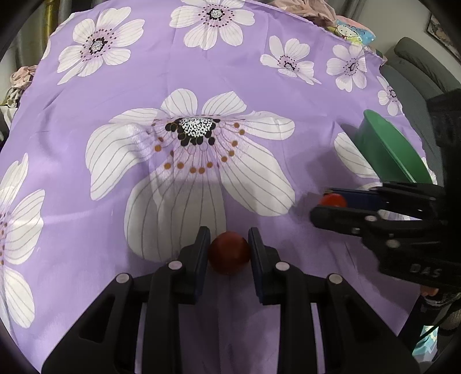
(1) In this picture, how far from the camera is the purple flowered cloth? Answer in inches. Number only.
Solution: 9.2
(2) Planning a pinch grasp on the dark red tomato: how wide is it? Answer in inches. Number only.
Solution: 1.1
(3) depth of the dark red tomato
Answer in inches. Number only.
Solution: 4.0
